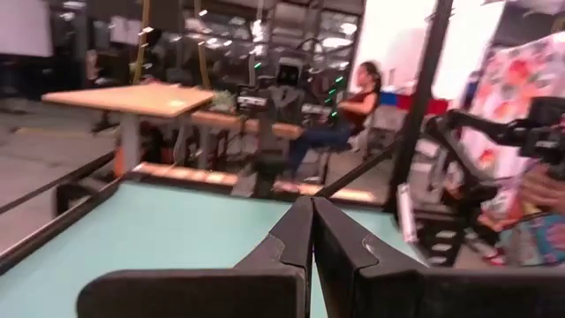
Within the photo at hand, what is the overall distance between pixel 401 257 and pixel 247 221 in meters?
0.64

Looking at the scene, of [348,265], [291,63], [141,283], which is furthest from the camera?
[291,63]

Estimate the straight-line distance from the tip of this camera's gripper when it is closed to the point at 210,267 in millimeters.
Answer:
454

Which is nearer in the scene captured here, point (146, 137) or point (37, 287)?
point (37, 287)

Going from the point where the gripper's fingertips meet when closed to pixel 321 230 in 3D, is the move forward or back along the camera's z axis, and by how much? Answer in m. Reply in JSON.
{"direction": "back", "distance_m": 0.023}

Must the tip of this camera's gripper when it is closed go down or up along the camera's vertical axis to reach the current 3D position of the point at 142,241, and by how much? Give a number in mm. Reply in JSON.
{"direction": "down", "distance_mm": 133}

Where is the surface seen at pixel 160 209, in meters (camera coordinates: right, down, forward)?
(-0.290, 0.112, 0.662)

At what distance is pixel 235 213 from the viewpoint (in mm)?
707

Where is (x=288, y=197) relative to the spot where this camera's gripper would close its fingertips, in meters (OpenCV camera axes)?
(-0.001, 0.082, 0.694)

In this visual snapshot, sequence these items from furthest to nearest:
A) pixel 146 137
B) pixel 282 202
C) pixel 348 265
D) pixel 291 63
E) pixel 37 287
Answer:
1. pixel 146 137
2. pixel 282 202
3. pixel 291 63
4. pixel 37 287
5. pixel 348 265

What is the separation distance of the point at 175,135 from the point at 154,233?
189.5cm

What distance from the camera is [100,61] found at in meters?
2.19

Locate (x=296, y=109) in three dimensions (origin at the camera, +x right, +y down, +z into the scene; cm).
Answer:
(2.0, -9.4, 51.6)

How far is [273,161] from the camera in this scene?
2.381 ft

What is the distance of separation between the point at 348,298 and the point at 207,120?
1.93 meters

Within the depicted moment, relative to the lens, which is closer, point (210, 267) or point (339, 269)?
point (339, 269)

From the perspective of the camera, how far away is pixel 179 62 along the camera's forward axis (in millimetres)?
3143

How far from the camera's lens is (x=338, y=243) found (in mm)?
71

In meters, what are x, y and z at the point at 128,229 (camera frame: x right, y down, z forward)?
(-0.314, 0.136, 0.569)

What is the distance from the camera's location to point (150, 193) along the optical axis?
73.2 centimetres

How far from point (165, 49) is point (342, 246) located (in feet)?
11.51

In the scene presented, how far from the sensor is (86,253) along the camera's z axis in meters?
0.48

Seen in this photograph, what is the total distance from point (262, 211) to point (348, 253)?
68.8 cm

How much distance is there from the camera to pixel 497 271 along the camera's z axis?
0.117ft

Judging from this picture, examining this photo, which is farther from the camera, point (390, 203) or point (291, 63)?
point (390, 203)

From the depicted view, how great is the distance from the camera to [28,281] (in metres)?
0.41

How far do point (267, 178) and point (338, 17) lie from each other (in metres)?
3.39
